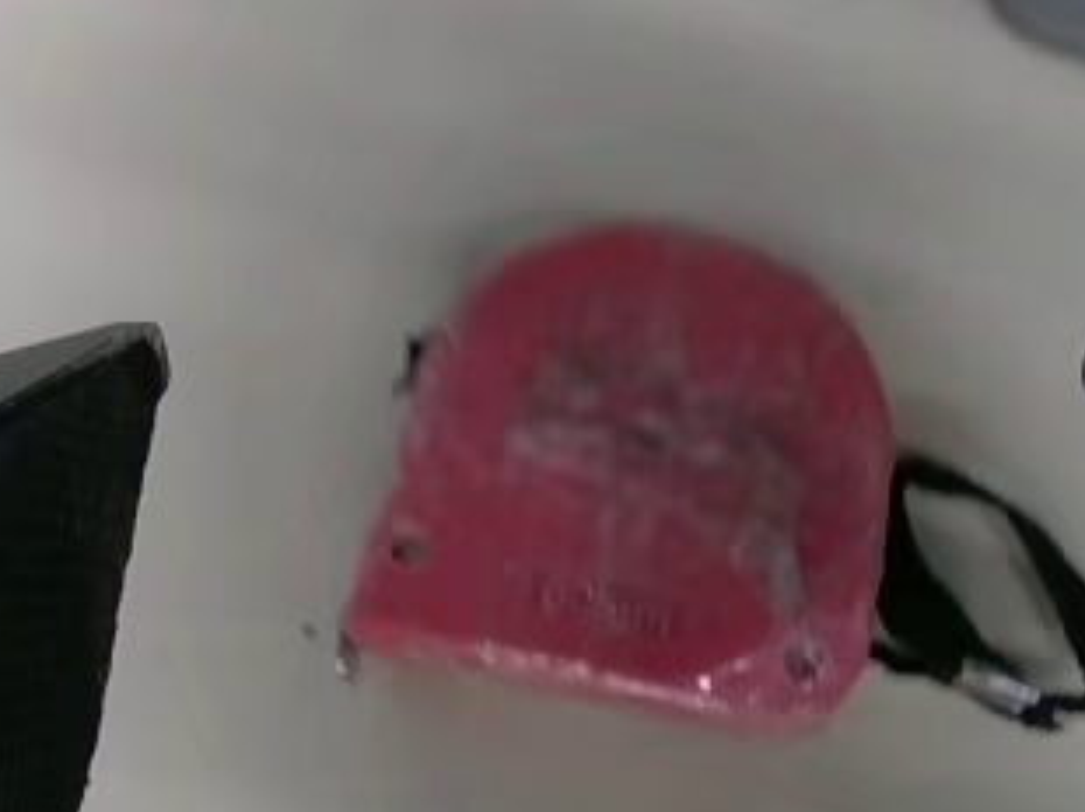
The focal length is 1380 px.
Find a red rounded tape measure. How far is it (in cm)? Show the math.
Location: (621, 488)
Opposite edges: (407, 419), (885, 509)
Apparent size = sqrt((885 - 407)^2 + (509 - 419)^2) = 486 px
Physical size ≈ 5.5 cm
Depth = focal length * physical size / apparent size = 1380 * 5.5 / 486 = 15.6 cm
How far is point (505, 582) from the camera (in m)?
0.150
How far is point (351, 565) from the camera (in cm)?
16.7
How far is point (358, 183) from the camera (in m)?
0.190
